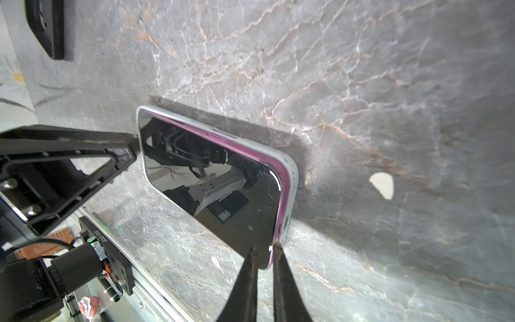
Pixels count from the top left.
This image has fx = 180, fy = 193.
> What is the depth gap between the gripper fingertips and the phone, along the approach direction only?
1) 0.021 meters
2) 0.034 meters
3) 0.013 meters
2)
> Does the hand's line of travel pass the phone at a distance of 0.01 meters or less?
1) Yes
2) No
2)
